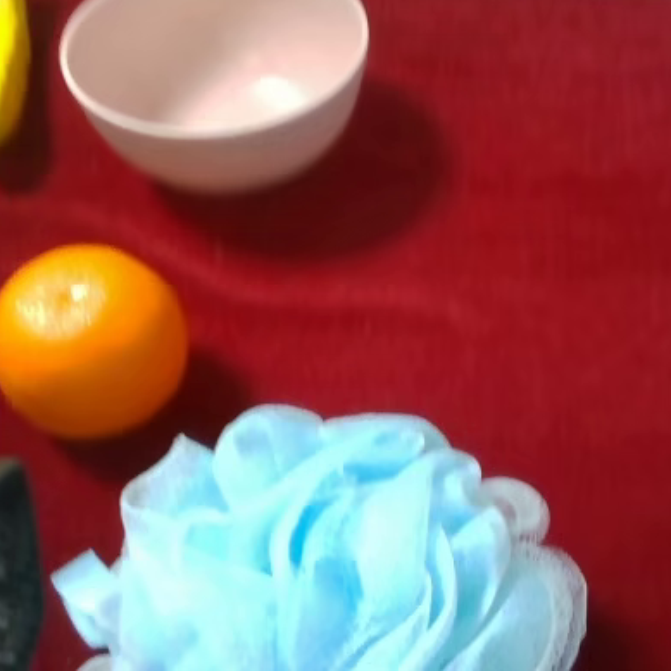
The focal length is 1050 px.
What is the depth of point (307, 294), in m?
0.494
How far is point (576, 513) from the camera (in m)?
0.414
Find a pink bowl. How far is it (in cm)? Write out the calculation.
Pixel: (218, 144)
Edges: (61, 71), (363, 71)
Span in the image = 363 − 61 = 302 px
Actual span ≈ 14.1 cm
Depth = focal length × actual span ÷ span in the image = 1050 × 14.1 ÷ 302 = 49.0 cm
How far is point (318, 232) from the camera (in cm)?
52.1
